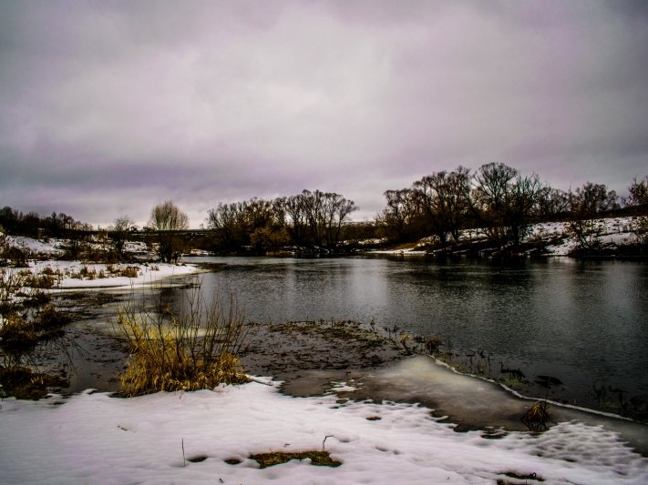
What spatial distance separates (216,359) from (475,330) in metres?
8.11

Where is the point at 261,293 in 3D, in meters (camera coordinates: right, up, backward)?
(-3.47, -2.82, -20.66)

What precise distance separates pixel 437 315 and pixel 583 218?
38743mm

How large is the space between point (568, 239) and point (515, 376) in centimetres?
4556

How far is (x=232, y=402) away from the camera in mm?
5989

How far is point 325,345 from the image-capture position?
10300mm

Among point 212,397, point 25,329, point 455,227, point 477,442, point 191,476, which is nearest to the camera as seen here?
point 191,476

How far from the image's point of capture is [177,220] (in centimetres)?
5678

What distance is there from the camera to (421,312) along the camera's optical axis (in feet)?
48.1

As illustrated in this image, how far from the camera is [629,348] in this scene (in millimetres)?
9312

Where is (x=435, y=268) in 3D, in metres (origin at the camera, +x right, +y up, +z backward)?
(9.68, -2.33, -33.23)

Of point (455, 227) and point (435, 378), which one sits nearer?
point (435, 378)

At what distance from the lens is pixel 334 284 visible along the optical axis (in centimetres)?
2418

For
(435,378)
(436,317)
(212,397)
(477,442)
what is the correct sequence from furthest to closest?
(436,317) > (435,378) > (212,397) > (477,442)

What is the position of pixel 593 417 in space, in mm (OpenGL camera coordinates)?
(4035, -2625, -5758)

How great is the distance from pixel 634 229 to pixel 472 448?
4473 centimetres

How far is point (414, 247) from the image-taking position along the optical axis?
69.9 metres

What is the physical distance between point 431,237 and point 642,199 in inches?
1399

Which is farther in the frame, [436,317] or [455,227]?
[455,227]

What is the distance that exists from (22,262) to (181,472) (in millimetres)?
28614

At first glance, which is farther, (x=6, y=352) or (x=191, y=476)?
(x=6, y=352)

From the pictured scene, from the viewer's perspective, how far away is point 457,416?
5862 mm

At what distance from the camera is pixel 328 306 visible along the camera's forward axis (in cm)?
1663
